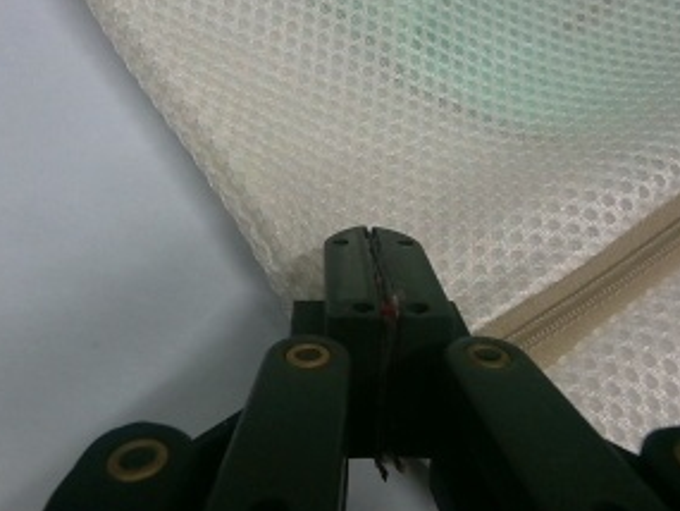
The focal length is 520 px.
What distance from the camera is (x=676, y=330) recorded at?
0.110 meters

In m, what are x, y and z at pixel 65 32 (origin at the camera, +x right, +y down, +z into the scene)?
(-0.072, -0.059, 0.133)

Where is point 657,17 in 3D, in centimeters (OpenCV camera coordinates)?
(9.6, -7.2, 15.9)

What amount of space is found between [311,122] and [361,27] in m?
0.044

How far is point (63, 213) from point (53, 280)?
1.6cm

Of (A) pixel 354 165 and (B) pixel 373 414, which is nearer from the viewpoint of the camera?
(B) pixel 373 414

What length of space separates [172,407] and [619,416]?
86 millimetres

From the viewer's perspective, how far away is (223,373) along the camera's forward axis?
0.343 ft

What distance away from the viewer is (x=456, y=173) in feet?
0.397

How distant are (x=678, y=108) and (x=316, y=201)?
0.106 m

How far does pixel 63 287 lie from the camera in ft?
0.346

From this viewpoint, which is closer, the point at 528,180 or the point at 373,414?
the point at 373,414

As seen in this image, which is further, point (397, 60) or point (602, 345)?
point (397, 60)

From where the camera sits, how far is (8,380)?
0.096 m

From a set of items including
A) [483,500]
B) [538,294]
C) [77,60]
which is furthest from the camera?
[77,60]

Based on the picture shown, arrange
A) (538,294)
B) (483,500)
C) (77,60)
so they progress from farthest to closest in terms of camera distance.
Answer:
(77,60) > (538,294) > (483,500)

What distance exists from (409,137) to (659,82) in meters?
0.081

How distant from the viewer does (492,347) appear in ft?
0.230

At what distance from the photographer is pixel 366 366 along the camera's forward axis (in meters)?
0.076

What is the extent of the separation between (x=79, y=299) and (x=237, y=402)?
39 mm

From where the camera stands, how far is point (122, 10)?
13.1cm

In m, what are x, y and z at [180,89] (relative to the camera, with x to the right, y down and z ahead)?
(-0.040, -0.041, 0.127)

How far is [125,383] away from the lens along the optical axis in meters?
0.100
